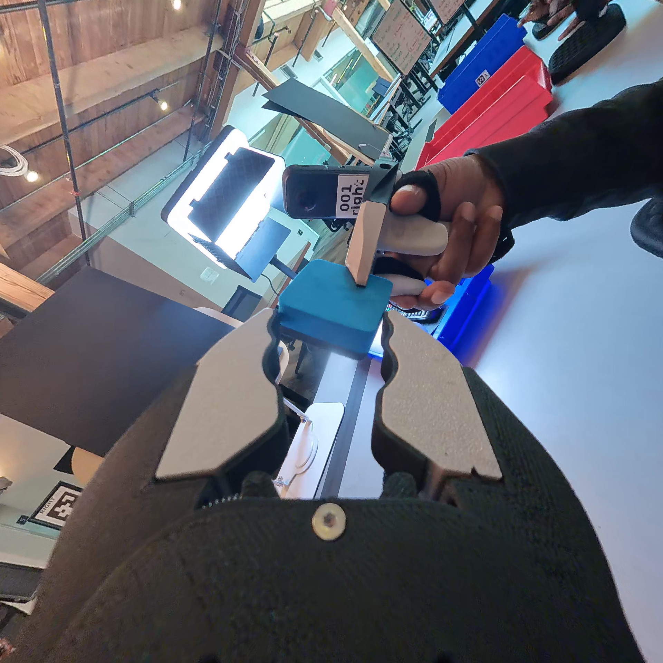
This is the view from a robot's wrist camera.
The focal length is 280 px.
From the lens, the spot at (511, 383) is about 12.9 in away.
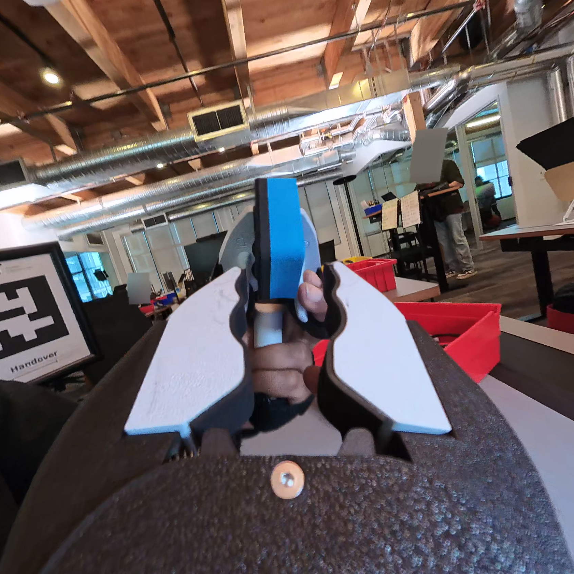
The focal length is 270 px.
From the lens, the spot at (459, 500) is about 1.8 in away.
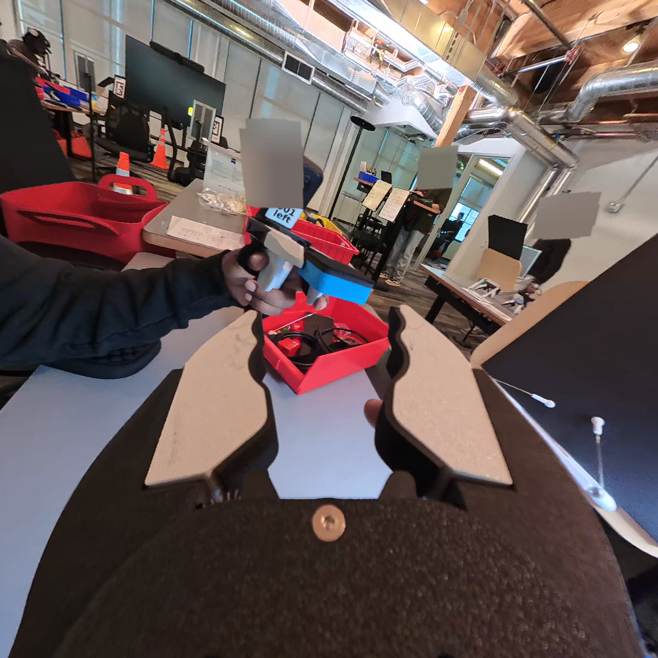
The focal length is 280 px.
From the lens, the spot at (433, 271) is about 91.4 in away.
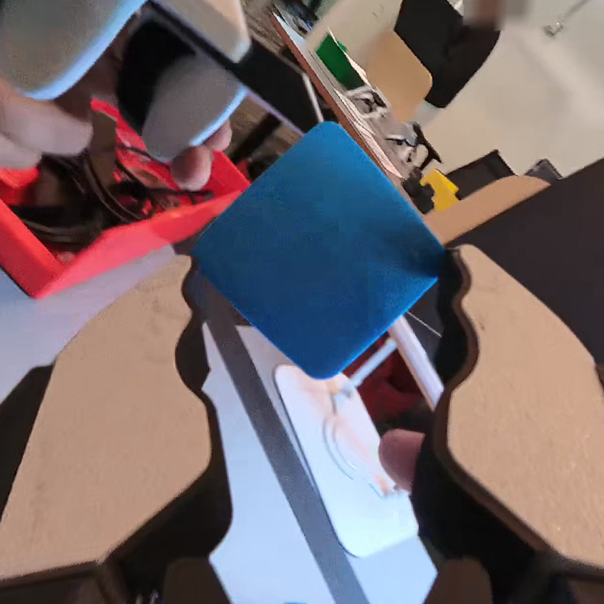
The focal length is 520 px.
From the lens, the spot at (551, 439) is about 2.9 in away.
